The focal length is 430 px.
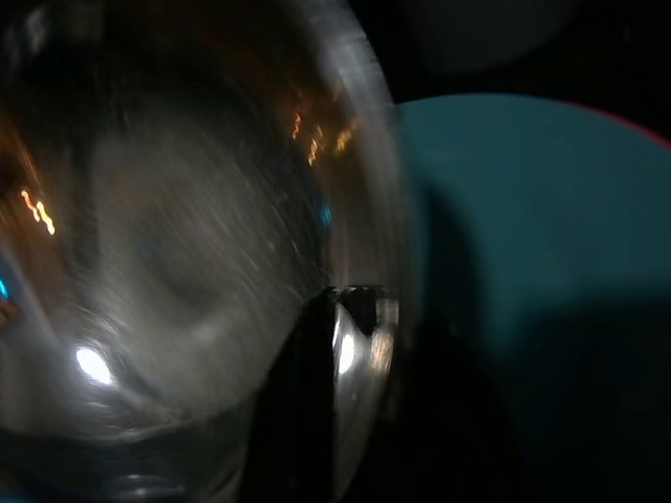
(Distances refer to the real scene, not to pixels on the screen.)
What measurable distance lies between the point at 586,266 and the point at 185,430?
0.128 metres

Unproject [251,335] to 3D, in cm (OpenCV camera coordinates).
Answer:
(-2.5, 2.6, 12.3)

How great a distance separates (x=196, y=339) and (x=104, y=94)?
3.07 inches

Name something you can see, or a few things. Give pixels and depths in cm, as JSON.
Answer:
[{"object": "teal plate", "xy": [545, 232], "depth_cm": 13.2}]

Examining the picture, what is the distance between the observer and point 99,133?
0.128m

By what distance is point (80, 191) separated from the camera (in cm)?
13.2

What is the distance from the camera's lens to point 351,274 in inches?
3.96

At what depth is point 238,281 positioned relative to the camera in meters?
0.124

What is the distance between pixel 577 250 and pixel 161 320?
0.128 meters

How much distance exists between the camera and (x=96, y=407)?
0.448 ft

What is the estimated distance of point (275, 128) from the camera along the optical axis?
114 mm

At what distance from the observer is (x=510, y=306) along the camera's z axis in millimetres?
130

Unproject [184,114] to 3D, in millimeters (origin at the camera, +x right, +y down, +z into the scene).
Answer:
(-44, -38, 121)

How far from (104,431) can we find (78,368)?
0.073 ft

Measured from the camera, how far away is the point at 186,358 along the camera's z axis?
0.131m
